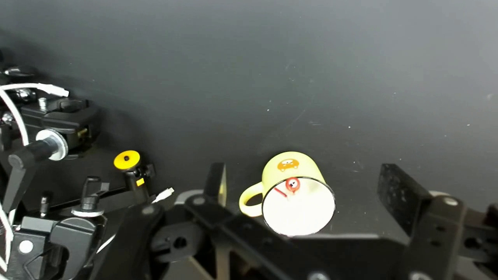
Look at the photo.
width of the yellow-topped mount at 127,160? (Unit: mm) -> For the yellow-topped mount at 127,160, the width is 35 mm.
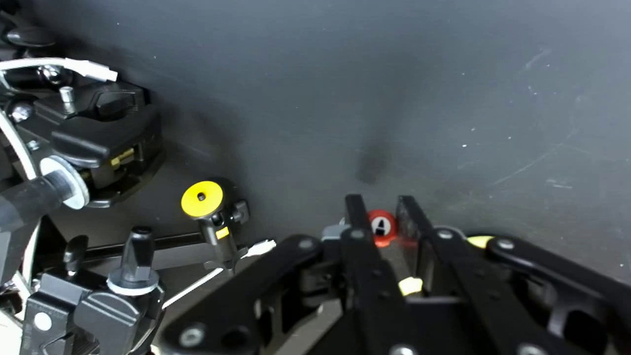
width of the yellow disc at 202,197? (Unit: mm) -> For the yellow disc at 202,197, the width is 34 mm.
